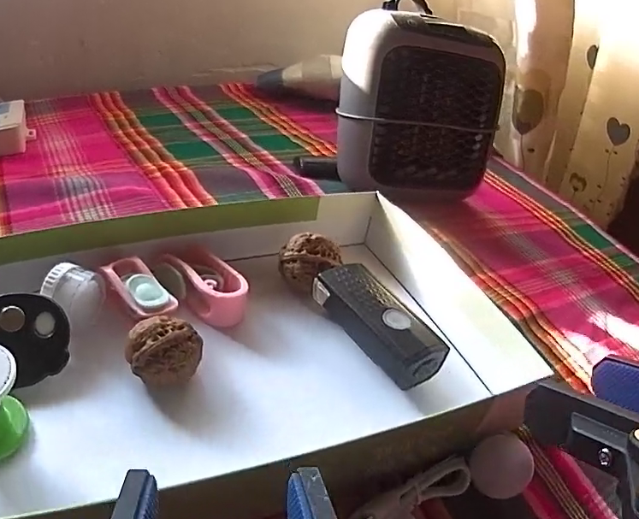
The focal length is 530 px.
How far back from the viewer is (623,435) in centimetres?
12.3

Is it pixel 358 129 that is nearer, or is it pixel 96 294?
pixel 96 294

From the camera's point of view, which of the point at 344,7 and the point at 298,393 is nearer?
the point at 298,393

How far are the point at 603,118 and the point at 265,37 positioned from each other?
60.9cm

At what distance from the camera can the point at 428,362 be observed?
0.214m

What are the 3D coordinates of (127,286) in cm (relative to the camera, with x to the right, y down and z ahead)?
(-8.1, 1.0, 21.1)

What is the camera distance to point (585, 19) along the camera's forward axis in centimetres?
71.4

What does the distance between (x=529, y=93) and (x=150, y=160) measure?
1.273ft

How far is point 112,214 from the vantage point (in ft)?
0.994

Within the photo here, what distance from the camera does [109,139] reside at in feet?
1.324

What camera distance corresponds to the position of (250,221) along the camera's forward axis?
26.8cm

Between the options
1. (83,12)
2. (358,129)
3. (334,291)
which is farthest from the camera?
(83,12)

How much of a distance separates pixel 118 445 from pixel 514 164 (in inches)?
20.34

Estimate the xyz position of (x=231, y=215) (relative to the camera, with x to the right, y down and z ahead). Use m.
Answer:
(-0.043, -0.023, 0.260)

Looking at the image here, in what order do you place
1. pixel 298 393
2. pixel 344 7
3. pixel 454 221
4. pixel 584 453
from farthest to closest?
pixel 344 7, pixel 454 221, pixel 298 393, pixel 584 453

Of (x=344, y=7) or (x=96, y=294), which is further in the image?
(x=344, y=7)

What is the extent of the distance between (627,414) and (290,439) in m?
0.120

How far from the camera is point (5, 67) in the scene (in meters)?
0.459

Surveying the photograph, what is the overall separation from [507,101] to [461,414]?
47.9 cm

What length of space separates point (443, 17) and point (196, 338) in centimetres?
67.5

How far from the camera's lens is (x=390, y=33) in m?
0.307

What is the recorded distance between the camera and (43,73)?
0.486m

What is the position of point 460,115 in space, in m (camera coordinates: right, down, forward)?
(0.098, -0.100, 0.344)
